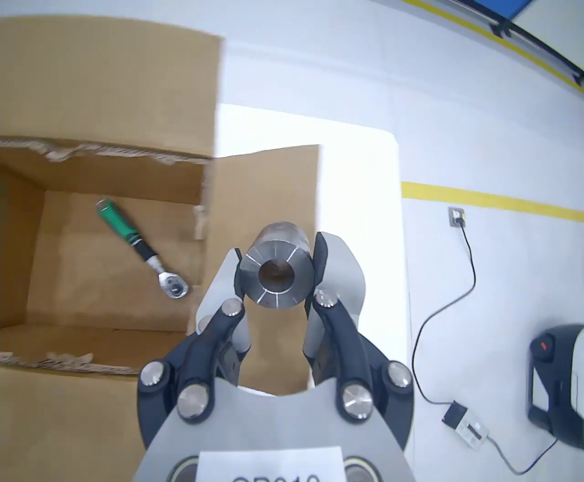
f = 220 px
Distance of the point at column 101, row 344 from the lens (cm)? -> 26.5 cm.
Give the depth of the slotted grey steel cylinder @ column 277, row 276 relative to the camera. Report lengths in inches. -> 4.4 in.
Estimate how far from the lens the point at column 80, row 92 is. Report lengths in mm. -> 212 mm.
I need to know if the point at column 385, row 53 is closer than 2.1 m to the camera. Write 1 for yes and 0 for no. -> 1
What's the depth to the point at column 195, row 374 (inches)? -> 2.5 in.
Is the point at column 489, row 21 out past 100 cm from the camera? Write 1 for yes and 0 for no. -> 1
